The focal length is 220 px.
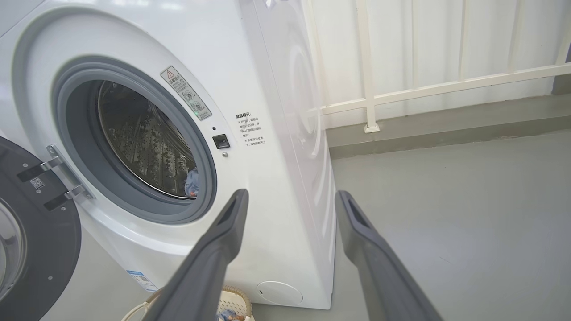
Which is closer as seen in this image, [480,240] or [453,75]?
[480,240]

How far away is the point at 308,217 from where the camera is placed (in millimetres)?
378

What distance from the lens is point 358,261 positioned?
3.07 inches

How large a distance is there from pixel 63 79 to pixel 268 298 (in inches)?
22.31

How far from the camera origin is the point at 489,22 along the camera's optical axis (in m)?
0.794

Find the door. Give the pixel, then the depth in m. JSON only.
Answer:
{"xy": [49, 231], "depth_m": 0.414}

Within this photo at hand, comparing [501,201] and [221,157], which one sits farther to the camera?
[501,201]

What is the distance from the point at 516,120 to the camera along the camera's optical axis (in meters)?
0.831

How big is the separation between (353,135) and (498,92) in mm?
671

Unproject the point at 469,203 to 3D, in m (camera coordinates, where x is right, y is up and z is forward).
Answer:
(0.556, -0.129, 0.649)

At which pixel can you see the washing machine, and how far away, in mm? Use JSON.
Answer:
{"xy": [276, 67], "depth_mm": 299}

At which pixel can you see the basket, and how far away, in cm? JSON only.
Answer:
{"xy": [234, 296], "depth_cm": 46.3}

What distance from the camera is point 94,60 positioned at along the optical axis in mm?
301

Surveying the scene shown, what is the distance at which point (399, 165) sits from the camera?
0.911 metres

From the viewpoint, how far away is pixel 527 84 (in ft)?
3.004

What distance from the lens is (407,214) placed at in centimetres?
67.8

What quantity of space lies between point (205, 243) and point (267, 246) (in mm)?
352

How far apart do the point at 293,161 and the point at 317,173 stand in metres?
0.183

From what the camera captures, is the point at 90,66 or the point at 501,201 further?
the point at 501,201

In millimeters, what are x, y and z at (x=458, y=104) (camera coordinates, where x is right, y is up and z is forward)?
(837, 268, 1035)
